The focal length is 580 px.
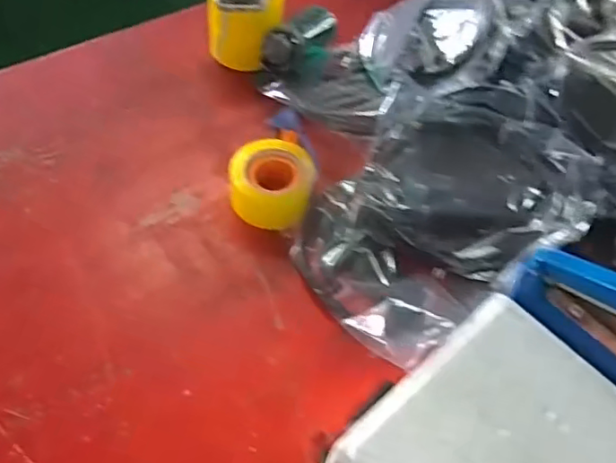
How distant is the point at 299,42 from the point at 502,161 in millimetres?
368

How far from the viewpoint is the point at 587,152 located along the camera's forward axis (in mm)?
766

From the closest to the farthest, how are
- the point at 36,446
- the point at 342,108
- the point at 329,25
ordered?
1. the point at 36,446
2. the point at 342,108
3. the point at 329,25

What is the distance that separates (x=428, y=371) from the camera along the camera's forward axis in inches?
24.90

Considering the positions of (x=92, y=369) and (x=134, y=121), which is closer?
(x=92, y=369)

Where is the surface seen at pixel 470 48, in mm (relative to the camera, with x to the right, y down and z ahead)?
(249, -282, 903)

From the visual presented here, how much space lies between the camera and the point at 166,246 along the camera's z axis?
2.554 ft

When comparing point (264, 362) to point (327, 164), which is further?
point (327, 164)

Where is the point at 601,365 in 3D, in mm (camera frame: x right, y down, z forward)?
(324, 148, 659)

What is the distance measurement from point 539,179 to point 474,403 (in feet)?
1.077

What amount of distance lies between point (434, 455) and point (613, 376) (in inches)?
9.30

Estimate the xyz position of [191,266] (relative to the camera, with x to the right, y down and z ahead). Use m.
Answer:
(-0.153, 0.045, 0.757)

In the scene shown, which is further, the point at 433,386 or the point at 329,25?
the point at 329,25

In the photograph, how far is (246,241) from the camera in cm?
78.6

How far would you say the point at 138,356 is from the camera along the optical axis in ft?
2.210

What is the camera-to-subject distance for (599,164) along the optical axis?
75.7 centimetres

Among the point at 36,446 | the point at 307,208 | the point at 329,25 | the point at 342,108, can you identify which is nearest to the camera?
the point at 36,446

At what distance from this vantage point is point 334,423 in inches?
25.62

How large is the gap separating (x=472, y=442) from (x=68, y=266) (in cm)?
53.0

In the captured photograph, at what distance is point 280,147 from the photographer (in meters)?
0.805

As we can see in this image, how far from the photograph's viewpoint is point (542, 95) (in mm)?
809

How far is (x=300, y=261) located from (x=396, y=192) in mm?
156

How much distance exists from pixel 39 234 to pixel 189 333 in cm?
25.8
